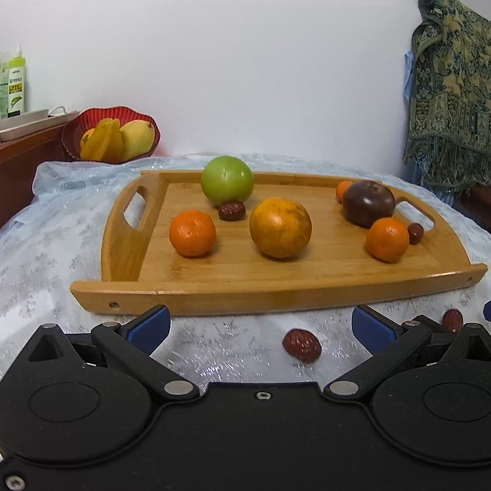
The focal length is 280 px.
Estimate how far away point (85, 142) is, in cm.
47.3
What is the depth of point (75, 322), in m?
0.169
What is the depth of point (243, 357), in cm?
17.1
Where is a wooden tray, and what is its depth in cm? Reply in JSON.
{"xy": [143, 273], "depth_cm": 21.3}
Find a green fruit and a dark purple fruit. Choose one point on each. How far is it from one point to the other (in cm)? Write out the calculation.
Green fruit: at (227, 179), depth ≈ 29.7 cm
Dark purple fruit: at (368, 201), depth ≈ 30.5 cm
Difference in the image plane ≈ 16.0 cm
Depth difference = 30.5 − 29.7 = 0.8 cm
Straight-line distance = √(difference in the image plane² + depth difference²) = √(16.0² + 0.8²) = 16.0 cm
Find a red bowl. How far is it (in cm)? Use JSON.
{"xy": [89, 118], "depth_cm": 52.2}
